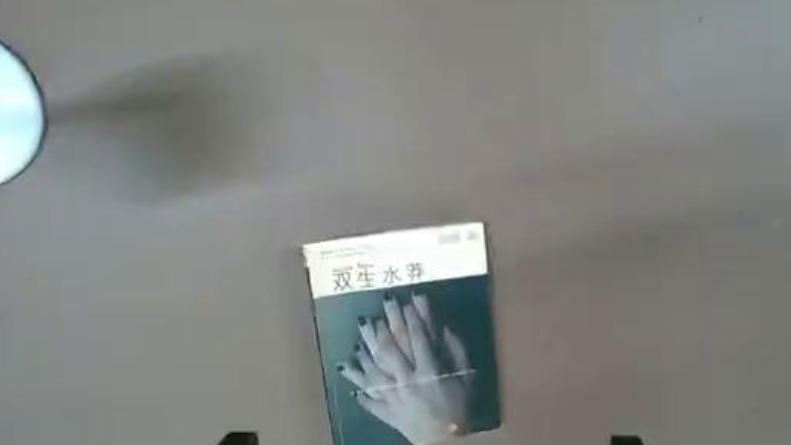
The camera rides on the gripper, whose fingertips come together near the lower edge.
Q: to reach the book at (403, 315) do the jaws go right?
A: No
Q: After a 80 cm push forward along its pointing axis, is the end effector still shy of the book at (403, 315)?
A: No
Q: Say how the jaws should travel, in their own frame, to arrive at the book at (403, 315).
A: Left 6.1 cm / down 6.0 cm / forward 39.6 cm
